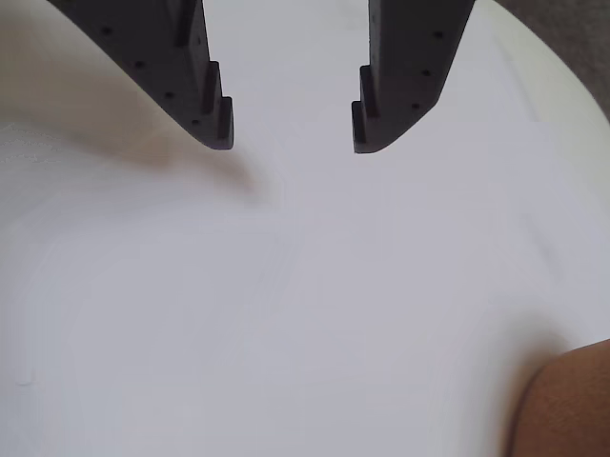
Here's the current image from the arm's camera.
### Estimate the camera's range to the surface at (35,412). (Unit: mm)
Roughly 87 mm

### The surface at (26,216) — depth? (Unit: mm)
Roughly 100 mm

